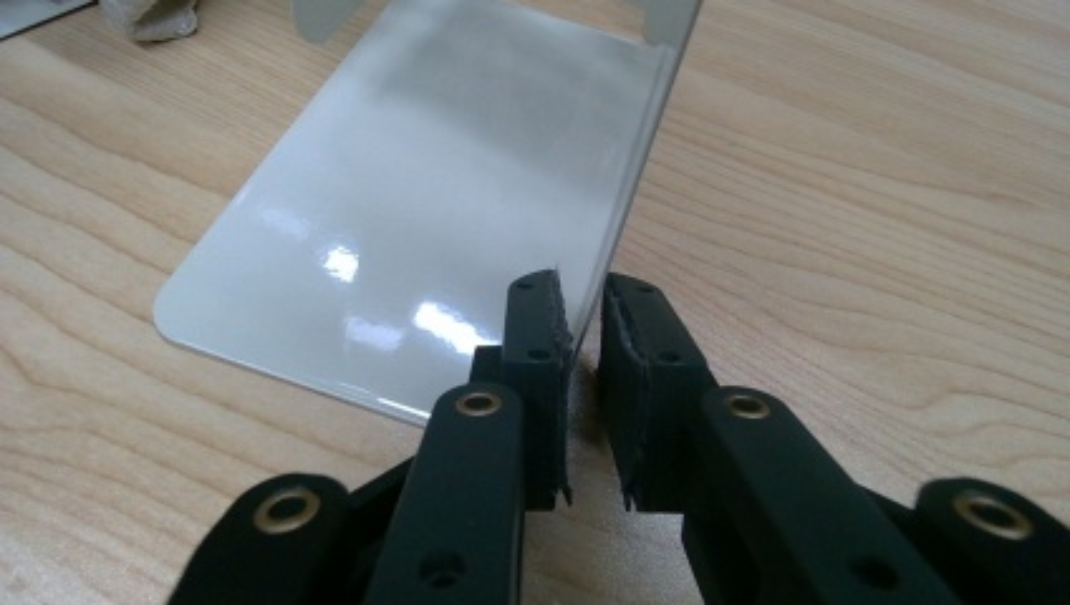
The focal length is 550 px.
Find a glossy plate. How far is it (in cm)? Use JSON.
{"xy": [442, 182], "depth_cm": 13.7}
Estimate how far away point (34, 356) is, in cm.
10.7
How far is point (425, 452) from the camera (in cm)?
6.2
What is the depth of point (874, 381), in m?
0.118
